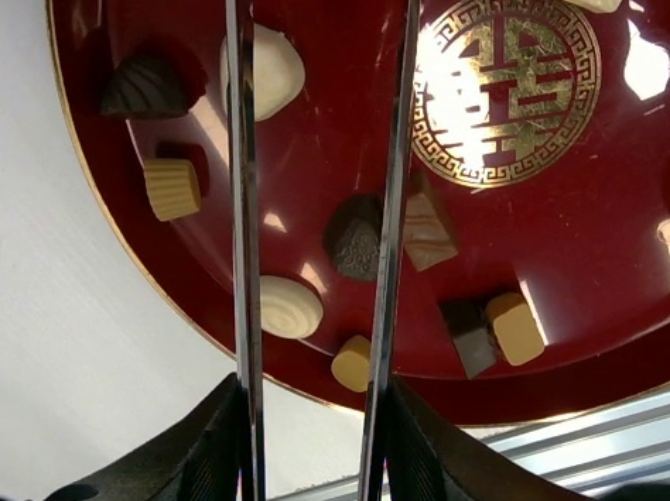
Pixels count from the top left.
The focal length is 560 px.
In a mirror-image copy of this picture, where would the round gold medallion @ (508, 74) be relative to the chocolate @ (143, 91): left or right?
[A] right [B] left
[B] left
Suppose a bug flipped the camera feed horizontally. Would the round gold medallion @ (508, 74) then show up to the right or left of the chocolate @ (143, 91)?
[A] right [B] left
[B] left
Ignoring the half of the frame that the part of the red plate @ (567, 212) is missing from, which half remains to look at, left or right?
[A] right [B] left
[A] right
